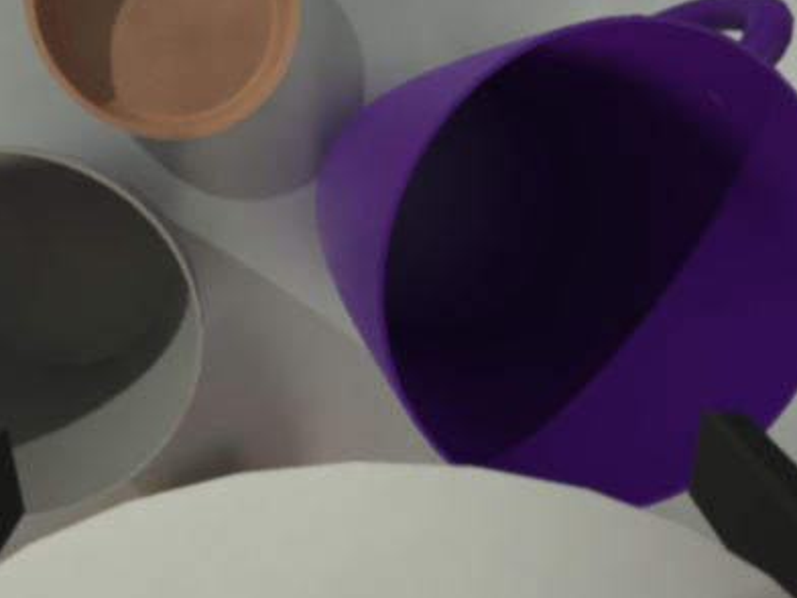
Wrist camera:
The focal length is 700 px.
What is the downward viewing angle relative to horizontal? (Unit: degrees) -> 70
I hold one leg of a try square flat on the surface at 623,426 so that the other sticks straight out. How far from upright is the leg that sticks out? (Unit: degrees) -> 89
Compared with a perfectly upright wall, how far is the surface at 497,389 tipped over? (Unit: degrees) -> 2
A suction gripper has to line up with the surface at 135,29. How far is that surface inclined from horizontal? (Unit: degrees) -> 0
